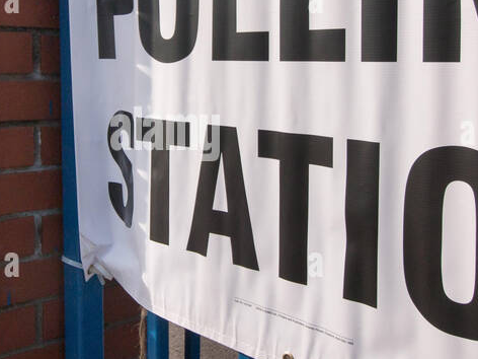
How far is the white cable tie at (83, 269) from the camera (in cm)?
164.5
